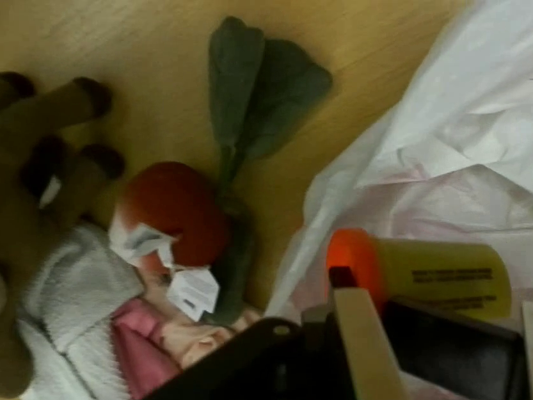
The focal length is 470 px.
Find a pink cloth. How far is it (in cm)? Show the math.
Pixel: (148, 367)
Edge pixels: (115, 355), (161, 341)
Apparent size = sqrt((161 - 115)^2 + (355 - 341)^2) = 48 px
Actual size: about 3.6 cm
Distance from the camera = focal length * actual size / apparent size = 470 * 3.6 / 48 = 35.2 cm
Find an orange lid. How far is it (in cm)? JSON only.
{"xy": [350, 251], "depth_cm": 16.2}
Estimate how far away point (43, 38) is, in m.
0.35
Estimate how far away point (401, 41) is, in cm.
30.1
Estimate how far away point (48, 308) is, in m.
0.35
